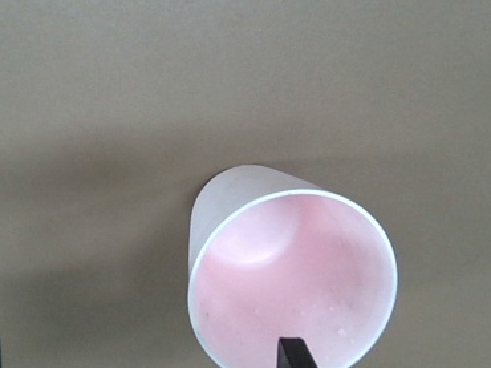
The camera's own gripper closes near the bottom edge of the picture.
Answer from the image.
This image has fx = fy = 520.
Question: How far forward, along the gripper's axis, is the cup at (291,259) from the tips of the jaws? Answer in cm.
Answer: 8.0

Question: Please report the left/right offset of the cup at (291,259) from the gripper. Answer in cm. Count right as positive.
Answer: 6.6

